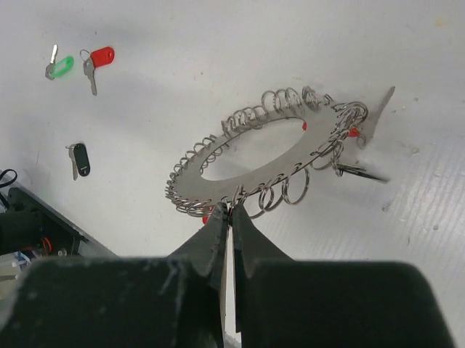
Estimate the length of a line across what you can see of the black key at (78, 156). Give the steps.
Physical span ~ 5.0 cm
Edge pixels: (75, 143), (83, 176)
Span in the image = sqrt((83 - 75)**2 + (176 - 143)**2) = 34 px
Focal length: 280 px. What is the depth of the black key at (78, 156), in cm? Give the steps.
Distance from the camera = focal length * physical span / span in the image = 280 * 5.0 / 34 = 41.2 cm
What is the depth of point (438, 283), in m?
0.21
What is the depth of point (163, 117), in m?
0.33
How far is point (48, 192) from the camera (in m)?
0.45
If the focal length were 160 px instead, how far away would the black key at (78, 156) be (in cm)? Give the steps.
Distance from the camera = focal length * physical span / span in the image = 160 * 5.0 / 34 = 23.5 cm
